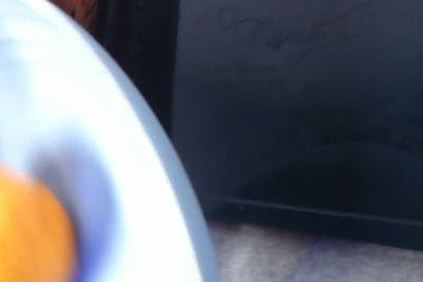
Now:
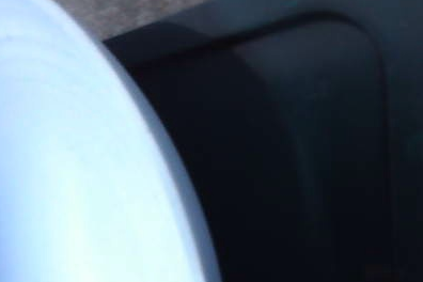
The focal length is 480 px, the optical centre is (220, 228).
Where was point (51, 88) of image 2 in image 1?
out of view
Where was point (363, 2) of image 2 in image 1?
out of view
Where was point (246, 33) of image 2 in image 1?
out of view
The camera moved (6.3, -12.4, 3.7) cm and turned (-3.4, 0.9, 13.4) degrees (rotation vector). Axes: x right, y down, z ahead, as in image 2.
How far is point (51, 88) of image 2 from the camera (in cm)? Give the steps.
Match in image 1: out of view, so can't triangulate
Estimated depth ≈ 15.0 cm
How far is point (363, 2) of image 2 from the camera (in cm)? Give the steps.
Match in image 1: out of view, so can't triangulate
Estimated depth ≈ 10.1 cm
